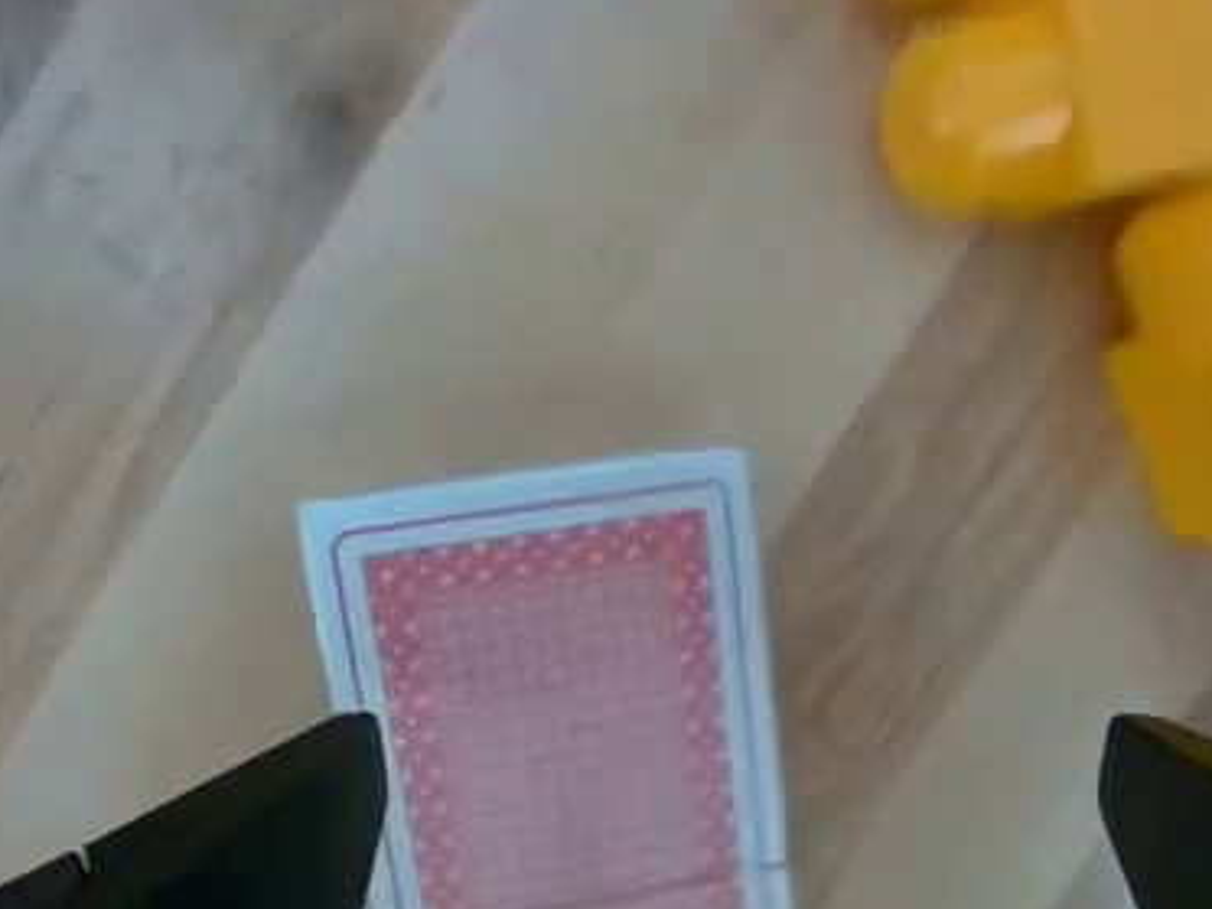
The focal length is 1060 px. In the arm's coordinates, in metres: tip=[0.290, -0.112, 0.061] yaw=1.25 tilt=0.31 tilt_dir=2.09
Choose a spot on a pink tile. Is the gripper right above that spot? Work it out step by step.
Pink tile: pixel (558, 744)
Where the gripper would land: (655, 665)
Offset right in the image ≈ -0.015 m
Offset up in the image ≈ -0.011 m
Image right, in the arm's axes = (cos(yaw), sin(yaw)) = (cos(1.25), sin(1.25)) = (0.315, 0.949)
Image up, in the arm's axes = (-sin(yaw), cos(yaw)) = (-0.949, 0.315)
Move = offset right × image right + offset up × image up = -0.015 × (0.315, 0.949) + (-0.011) × (-0.949, 0.315) = (0.006, -0.018) m
New position = tip + move = (0.290, -0.112) + (0.006, -0.018) = (0.296, -0.130) m
Length of the move = √(0.006² + (-0.018)²) = 0.019 m
Lined up (within 0.02 m)? 0.019 < 0.02, so yes
